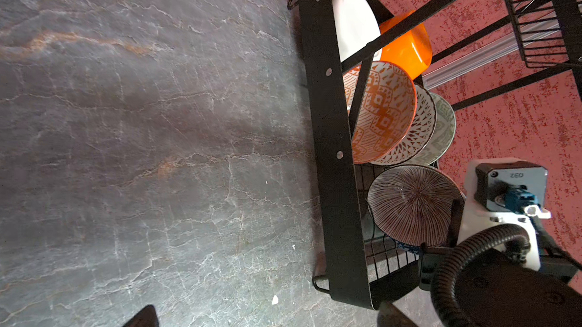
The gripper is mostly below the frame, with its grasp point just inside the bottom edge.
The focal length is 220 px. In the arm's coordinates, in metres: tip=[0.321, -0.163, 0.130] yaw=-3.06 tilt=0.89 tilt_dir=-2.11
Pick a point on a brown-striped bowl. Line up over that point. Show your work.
Brown-striped bowl: pixel (412, 204)
Spot straight below the gripper: (182, 280)
Gap right in the image ≈ 0.312 m
Gap up in the image ≈ 0.080 m
Image right, in the arm's axes = (cos(yaw), sin(yaw)) = (cos(-3.06), sin(-3.06)) = (-0.997, -0.082)
Image up, in the arm's axes = (-sin(yaw), cos(yaw)) = (0.082, -0.997)
Move = gap right × image right + gap up × image up = 0.312 × (-0.997, -0.082) + 0.080 × (0.082, -0.997) = (-0.305, -0.105) m
New position = tip + move = (0.321, -0.163) + (-0.305, -0.105) = (0.016, -0.268) m
Length of the move = √((-0.305)² + (-0.105)²) = 0.323 m
Already lined up (within 0.02 m)? 0.323 ≥ 0.02, so no
